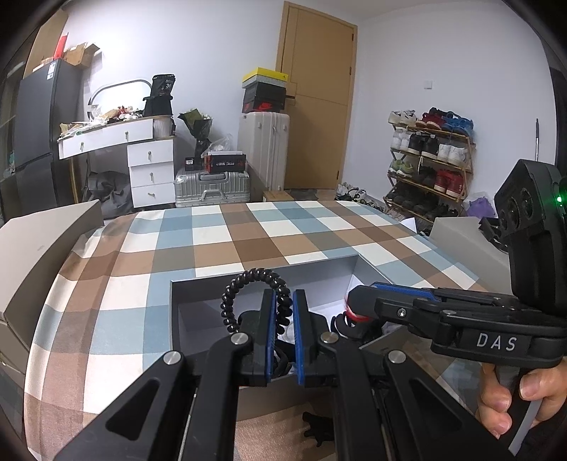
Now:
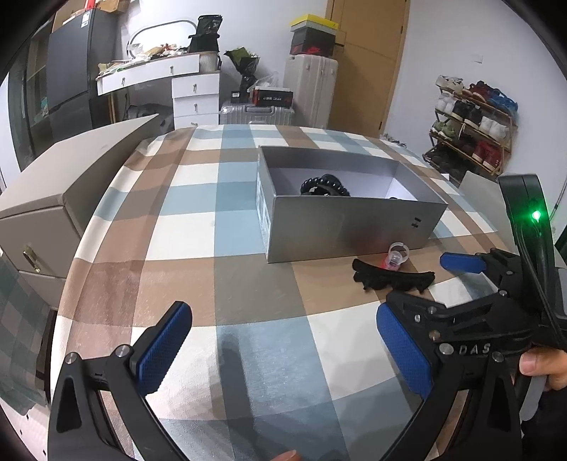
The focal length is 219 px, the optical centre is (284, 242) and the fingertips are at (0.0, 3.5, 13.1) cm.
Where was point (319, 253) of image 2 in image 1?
[264, 411]
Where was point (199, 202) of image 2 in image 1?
[126, 337]
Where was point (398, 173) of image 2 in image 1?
[357, 269]
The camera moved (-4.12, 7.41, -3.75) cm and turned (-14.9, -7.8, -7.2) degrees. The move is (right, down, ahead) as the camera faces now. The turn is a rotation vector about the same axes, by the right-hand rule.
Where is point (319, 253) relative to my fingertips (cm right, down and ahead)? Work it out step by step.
Same point in image 1: (264, 411)
Lens distortion: too large to triangulate
Depth by eye ≈ 18.3 cm
Right of the camera = (x - centre x) · depth / focal length = (319 - 284) · 18.3 / 219 = 2.9 cm
Down from the camera = (y - centre y) · depth / focal length = (253 - 242) · 18.3 / 219 = 0.9 cm
Offset = (right, down, depth) - fingertips = (2.9, 0.9, 18.3) - (0.0, 3.5, 13.1) = (2.9, -2.6, 5.2) cm
If I closed now, would that point be between the fingertips? no
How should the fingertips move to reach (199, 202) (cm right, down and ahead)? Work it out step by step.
Same point in image 1: (126, 337)
Lens distortion: too large to triangulate
Depth by eye ≈ 23.0 cm
Right of the camera ≈ -9.5 cm
Down from the camera ≈ -4.5 cm
Offset = (right, down, depth) - fingertips = (-9.5, -4.5, 23.0) - (0.0, 3.5, 13.1) = (-9.5, -8.0, 9.9) cm
If I closed now, would that point be between the fingertips? no
